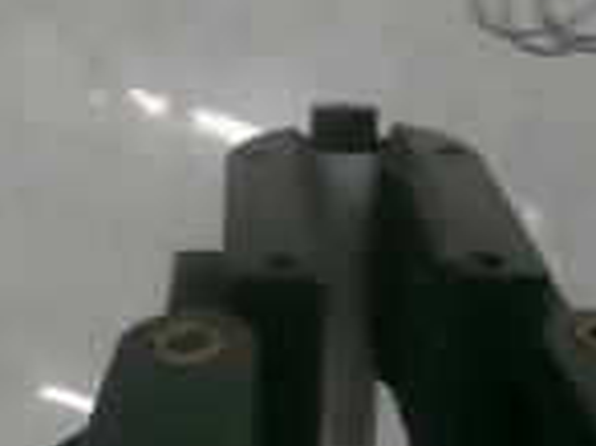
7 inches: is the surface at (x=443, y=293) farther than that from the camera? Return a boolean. False
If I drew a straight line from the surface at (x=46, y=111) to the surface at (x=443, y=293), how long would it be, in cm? 14.5 centimeters
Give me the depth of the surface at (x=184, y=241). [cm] 18.5 centimeters
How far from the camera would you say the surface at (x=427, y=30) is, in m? 0.177 meters
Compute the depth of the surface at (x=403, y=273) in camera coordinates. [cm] 9.1 centimeters
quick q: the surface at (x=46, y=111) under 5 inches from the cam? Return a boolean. False
